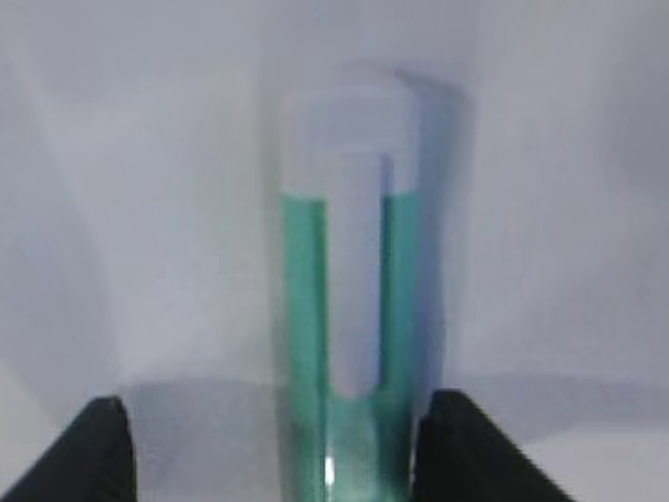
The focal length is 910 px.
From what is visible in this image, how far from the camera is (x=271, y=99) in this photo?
0.354ft

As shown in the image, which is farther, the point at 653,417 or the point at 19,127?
the point at 653,417

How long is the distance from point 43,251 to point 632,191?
74 mm

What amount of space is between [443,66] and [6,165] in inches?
2.11

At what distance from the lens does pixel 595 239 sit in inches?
4.64

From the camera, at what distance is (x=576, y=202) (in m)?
0.12

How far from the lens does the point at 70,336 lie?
11.8cm

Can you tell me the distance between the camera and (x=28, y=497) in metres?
0.09

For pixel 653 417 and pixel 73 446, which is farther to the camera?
pixel 653 417

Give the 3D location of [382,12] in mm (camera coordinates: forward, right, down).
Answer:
(105, 5, -27)

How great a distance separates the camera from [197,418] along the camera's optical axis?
0.12m

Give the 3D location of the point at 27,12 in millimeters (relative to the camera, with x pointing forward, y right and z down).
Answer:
(102, -35, -27)

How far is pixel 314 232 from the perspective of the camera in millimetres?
105

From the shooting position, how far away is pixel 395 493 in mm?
121

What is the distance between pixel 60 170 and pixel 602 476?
85 mm

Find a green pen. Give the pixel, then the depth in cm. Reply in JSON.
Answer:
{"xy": [350, 379], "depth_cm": 11.0}

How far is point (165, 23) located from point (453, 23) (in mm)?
33
